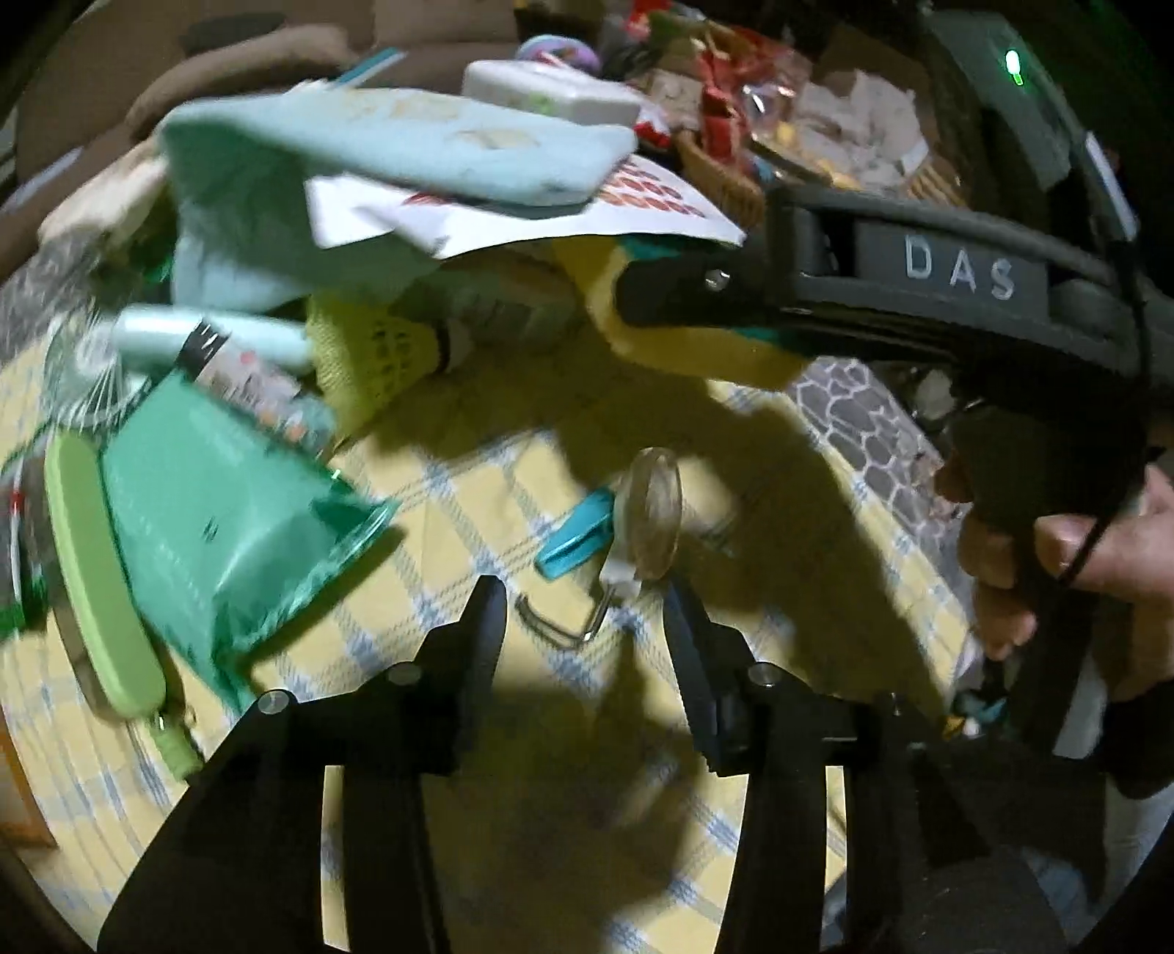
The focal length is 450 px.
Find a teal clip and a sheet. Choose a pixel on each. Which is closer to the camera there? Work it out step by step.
Teal clip: pixel (577, 539), depth ≈ 16.6 cm
Sheet: pixel (573, 213), depth ≈ 11.5 cm
Compare the depths: 11.5 < 16.6
Closer: sheet
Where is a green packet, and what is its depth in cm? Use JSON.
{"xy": [219, 529], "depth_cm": 10.2}
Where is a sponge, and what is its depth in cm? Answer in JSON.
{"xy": [698, 344], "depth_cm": 13.6}
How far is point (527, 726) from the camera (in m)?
0.14
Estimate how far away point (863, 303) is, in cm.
6.5
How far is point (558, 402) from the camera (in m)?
0.21
